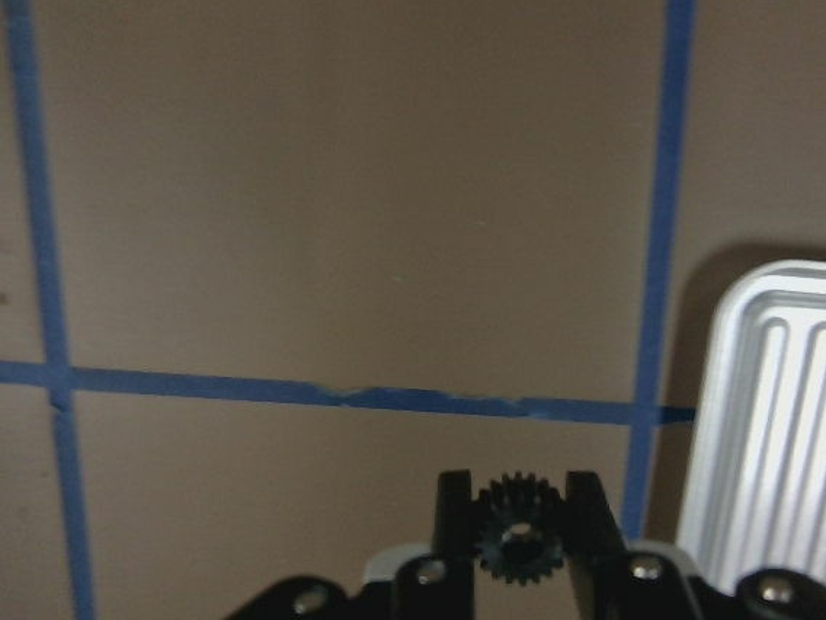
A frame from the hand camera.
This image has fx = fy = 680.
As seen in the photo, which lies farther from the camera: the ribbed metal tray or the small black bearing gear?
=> ribbed metal tray
